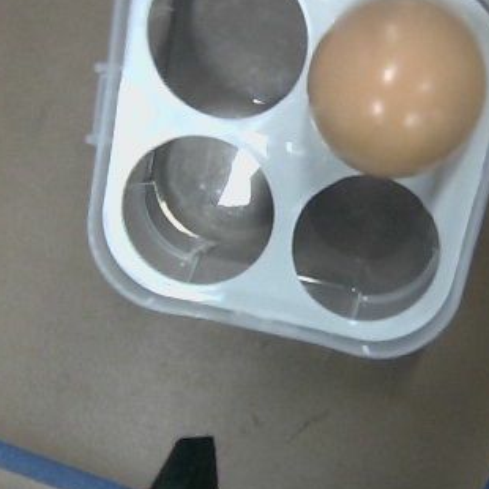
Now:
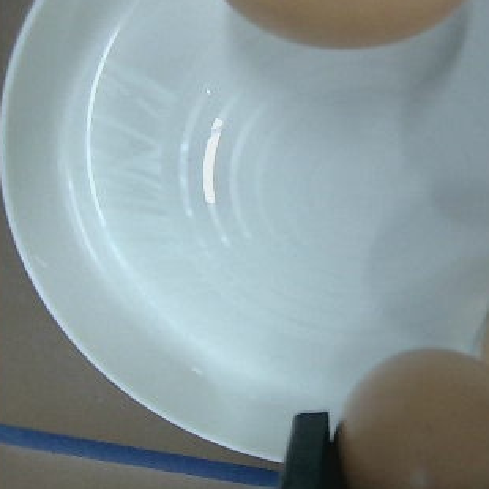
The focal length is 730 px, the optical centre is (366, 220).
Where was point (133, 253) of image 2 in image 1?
out of view
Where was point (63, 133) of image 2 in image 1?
out of view
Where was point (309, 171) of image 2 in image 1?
out of view
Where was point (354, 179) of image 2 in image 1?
out of view
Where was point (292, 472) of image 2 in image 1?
on the gripper
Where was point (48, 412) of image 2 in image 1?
out of view
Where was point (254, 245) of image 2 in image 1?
out of view
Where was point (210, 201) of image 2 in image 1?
out of view
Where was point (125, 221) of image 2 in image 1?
out of view
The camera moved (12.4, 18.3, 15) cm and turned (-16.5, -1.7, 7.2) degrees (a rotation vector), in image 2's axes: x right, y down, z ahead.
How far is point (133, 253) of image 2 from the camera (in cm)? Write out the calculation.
Match in image 1: out of view, so can't triangulate
Estimated depth: about 21.2 cm
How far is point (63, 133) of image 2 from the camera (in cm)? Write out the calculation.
Match in image 1: out of view, so can't triangulate
Estimated depth: about 19.1 cm
